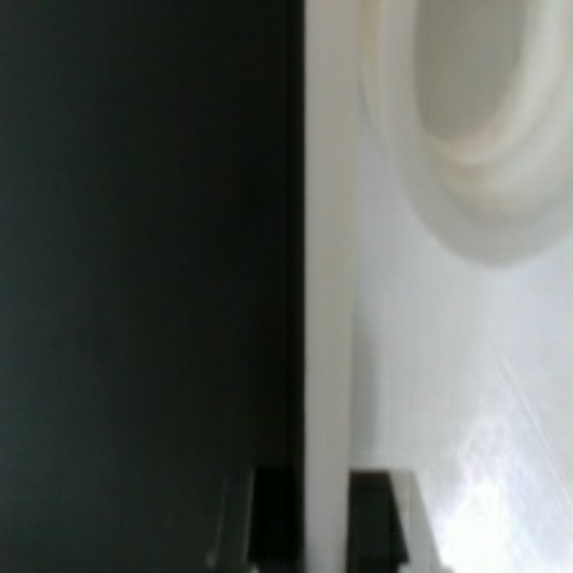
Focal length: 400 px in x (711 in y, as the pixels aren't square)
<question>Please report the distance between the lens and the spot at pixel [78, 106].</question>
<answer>It's roughly 8.4 centimetres from the lens.</answer>
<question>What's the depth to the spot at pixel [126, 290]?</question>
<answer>Approximately 9.2 centimetres.</answer>
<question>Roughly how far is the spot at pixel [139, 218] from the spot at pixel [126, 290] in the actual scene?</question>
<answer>Straight line: 1.0 centimetres.</answer>
